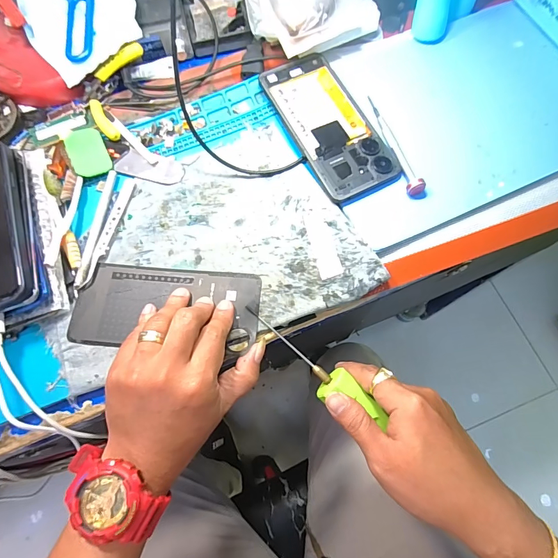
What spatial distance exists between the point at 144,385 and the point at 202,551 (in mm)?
338

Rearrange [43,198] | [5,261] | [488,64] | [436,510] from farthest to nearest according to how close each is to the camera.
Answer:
[488,64] → [43,198] → [5,261] → [436,510]

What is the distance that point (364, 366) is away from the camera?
313mm

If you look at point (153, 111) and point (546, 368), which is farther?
point (546, 368)

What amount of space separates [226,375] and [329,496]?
30.2cm

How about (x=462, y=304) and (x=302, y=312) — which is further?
(x=462, y=304)

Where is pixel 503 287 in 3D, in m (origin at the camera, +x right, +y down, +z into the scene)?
(0.698, 0.027, 1.117)

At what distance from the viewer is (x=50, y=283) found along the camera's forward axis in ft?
1.050

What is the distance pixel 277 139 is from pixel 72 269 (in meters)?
0.235

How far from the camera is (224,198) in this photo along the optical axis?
0.360 metres

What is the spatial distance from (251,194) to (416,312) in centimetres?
82.3

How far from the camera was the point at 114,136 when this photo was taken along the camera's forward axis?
1.230 feet

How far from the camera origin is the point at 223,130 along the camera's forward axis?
381 mm

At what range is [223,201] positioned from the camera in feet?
1.175

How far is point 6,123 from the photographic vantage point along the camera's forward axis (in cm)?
39.2

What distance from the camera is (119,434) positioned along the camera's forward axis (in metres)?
0.270

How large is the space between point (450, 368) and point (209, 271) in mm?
1190

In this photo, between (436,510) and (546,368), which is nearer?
(436,510)

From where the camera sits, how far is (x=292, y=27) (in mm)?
353

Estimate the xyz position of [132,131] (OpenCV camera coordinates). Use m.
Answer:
(-0.155, -0.157, 0.386)

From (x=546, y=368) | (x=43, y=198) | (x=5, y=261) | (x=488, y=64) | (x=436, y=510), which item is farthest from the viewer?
(x=546, y=368)

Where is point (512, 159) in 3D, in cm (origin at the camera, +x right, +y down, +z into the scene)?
(23.0, -11.8, 35.5)

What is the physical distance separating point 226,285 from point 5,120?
310 mm
